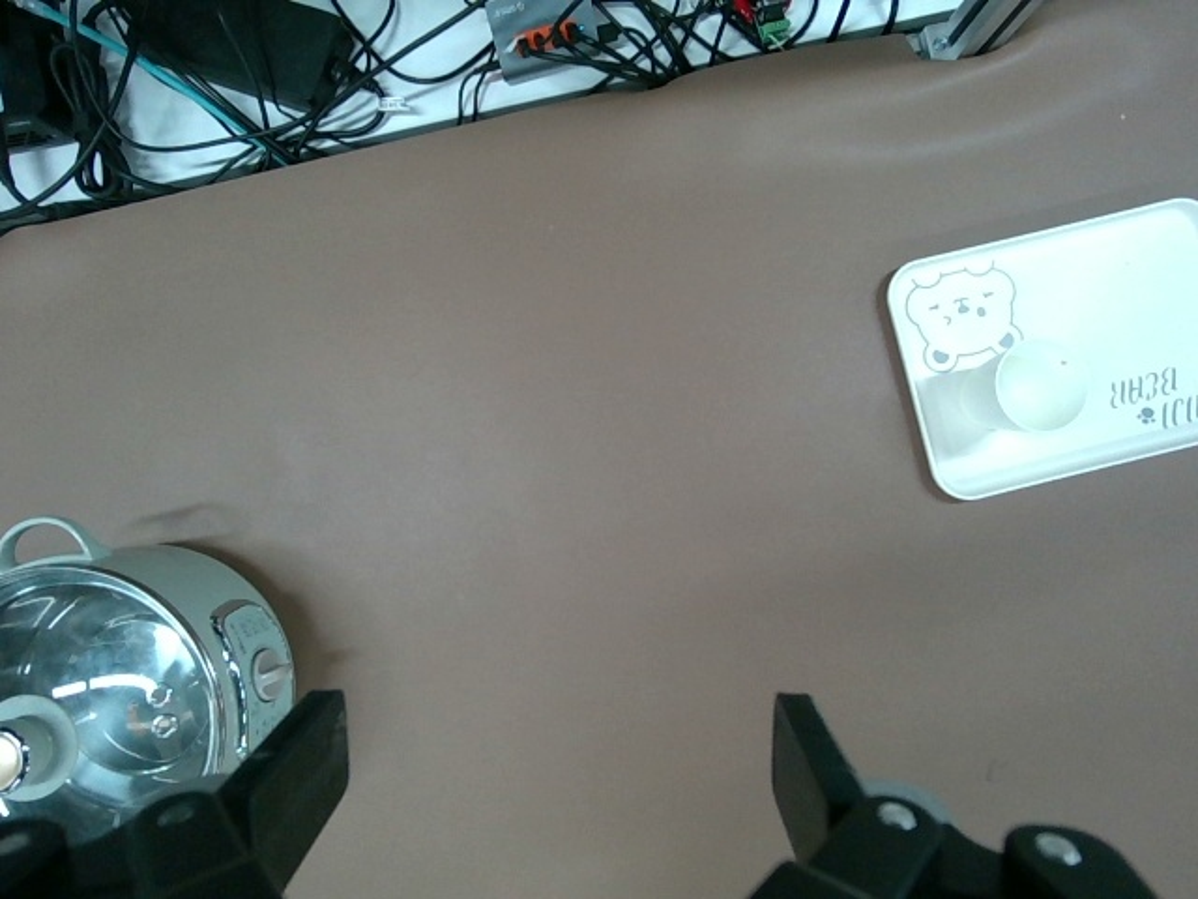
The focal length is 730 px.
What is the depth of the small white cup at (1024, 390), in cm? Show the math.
Physical size ≈ 7.4 cm
Edges: (1024, 341), (1024, 429)
Size in pixels = 429 - 341 = 88 px
Depth = focal length × physical size / size in pixels = 730 × 7.4 / 88 = 61.4 cm
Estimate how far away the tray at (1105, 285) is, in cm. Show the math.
Physical size ≈ 22.0 cm
Edges: (1037, 233), (1093, 469)
Size in pixels = √((1093 - 1037)² + (469 - 233)²) = 243 px
Depth = focal length × physical size / size in pixels = 730 × 22.0 / 243 = 66.1 cm
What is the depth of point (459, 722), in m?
0.65
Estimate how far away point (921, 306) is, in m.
0.66
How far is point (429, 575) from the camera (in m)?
0.65
